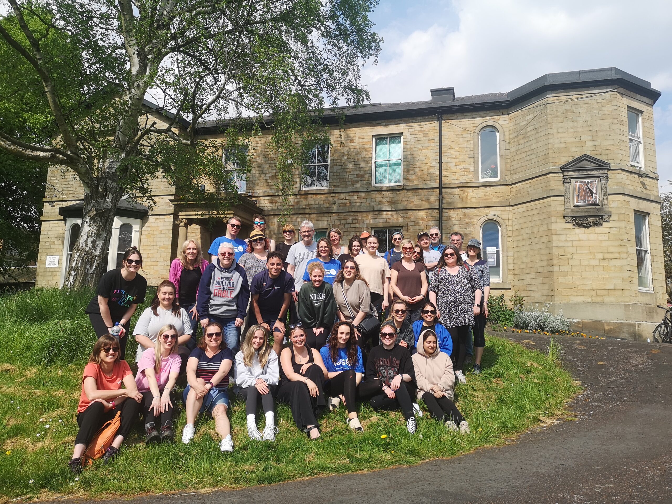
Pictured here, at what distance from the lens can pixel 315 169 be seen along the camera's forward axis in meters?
18.1

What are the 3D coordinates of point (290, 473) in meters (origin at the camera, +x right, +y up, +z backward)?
(-0.43, -2.10, -4.39)

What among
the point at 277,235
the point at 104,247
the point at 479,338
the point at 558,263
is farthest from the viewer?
the point at 277,235

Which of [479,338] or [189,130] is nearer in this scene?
[479,338]

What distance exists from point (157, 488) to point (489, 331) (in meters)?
9.40

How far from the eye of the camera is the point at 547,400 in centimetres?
636

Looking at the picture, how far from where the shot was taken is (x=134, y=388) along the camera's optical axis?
5.24 meters

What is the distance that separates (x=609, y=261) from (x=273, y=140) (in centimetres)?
1036

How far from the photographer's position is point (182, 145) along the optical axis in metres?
11.8

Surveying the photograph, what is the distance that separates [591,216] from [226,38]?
11.6m

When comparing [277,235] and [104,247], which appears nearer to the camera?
[104,247]

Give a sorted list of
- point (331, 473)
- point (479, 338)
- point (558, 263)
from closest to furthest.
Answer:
1. point (331, 473)
2. point (479, 338)
3. point (558, 263)

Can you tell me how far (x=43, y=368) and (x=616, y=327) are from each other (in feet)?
45.6

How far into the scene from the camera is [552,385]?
695 cm

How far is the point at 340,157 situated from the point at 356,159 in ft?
1.98

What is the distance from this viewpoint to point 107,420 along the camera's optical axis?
504 centimetres

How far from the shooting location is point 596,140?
14414mm

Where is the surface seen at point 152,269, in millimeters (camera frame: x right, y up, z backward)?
(-6973, -655, -17719)

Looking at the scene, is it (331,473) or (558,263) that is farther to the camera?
(558,263)

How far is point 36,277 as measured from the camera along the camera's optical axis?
19.2 m

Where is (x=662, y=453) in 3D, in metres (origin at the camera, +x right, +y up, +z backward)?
(3.23, -1.99, -4.61)

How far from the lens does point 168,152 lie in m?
11.5

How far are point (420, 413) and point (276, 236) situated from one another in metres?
12.9
